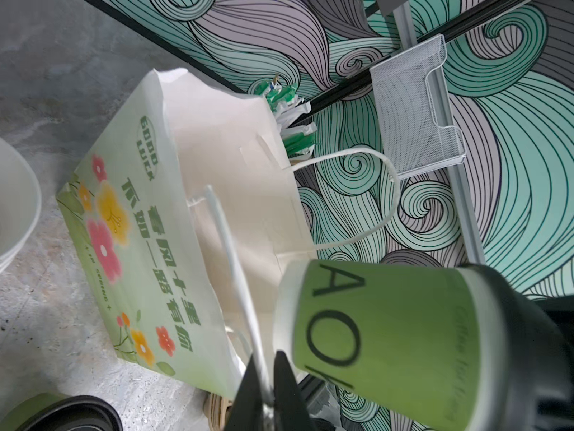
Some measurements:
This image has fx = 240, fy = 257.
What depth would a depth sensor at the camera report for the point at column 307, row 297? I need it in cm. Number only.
13.4
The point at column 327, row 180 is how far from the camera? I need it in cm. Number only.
79.8
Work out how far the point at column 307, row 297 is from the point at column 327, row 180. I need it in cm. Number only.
68.9
